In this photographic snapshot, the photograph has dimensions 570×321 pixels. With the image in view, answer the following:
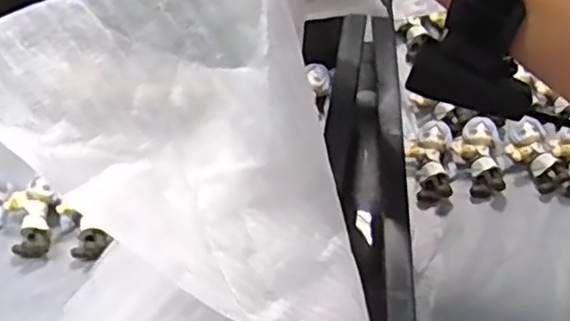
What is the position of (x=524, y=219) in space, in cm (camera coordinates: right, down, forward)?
(18.0, 4.4, 47.1)

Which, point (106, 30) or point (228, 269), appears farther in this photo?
point (106, 30)

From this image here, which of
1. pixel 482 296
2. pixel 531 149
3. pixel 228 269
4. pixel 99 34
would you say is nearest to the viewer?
pixel 228 269

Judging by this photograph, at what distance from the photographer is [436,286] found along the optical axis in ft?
1.465

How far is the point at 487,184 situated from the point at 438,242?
63 millimetres

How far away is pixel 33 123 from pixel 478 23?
0.206 meters

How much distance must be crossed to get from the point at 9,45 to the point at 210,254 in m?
0.110

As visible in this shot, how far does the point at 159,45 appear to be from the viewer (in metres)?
0.313

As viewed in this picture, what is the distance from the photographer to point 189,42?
1.047 ft

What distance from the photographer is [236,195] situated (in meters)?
0.310

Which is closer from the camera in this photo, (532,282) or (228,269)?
(228,269)

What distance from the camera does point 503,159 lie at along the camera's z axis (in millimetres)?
498

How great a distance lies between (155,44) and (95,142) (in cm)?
5.8

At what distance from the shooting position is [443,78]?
36.9 cm

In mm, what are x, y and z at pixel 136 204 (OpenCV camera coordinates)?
(-57, 18, 270)

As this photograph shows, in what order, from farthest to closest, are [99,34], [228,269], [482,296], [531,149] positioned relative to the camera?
[531,149] > [482,296] > [99,34] > [228,269]

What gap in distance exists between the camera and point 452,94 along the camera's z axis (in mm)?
369

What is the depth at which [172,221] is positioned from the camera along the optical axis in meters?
0.276

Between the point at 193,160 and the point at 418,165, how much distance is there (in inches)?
9.45

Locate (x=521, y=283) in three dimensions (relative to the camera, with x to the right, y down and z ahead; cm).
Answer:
(16.6, 8.6, 43.8)

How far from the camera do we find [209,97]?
0.318 meters

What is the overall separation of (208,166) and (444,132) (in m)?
0.248

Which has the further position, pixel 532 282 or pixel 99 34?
pixel 532 282
